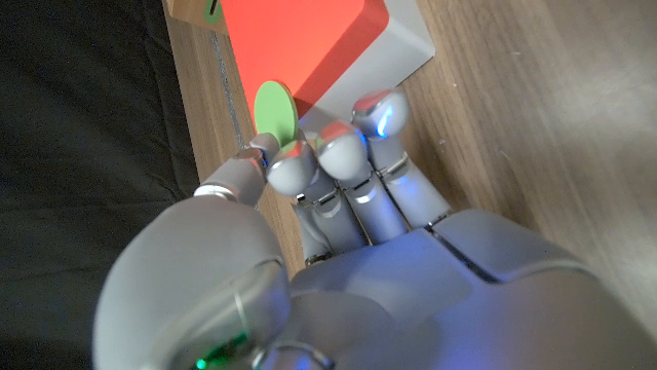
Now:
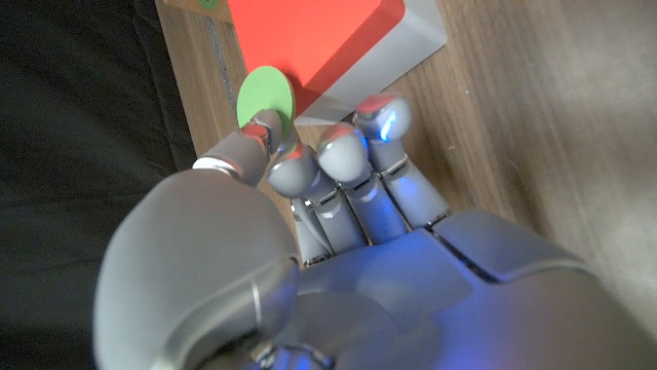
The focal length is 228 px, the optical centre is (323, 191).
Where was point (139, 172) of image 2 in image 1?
[139, 181]
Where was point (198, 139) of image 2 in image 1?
[199, 149]
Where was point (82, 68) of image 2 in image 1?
[91, 81]
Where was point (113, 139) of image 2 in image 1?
[116, 149]
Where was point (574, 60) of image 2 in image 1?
[558, 45]
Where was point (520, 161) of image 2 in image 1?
[511, 151]
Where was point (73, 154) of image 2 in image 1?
[75, 163]
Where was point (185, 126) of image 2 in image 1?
[187, 138]
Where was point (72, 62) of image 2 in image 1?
[82, 76]
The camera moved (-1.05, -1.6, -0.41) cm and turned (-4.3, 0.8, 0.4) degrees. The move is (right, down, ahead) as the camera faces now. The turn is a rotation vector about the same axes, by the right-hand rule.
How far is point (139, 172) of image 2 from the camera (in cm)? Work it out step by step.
In image 1: (139, 181)
Lens distortion: small
Without the rotation = (139, 181) rotated by (4.3, -0.8, -0.4) degrees = (132, 165)
Shift in x = 132 − 139 = -7 px, too small to triangulate
Estimated depth ≈ 50.9 cm
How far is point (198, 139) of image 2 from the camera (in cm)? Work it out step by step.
In image 1: (199, 149)
Lens distortion: small
Without the rotation = (199, 149) rotated by (4.3, -0.8, -0.4) degrees = (192, 132)
Shift in y = 132 − 139 = -7 px, too small to triangulate
Estimated depth ≈ 54.9 cm
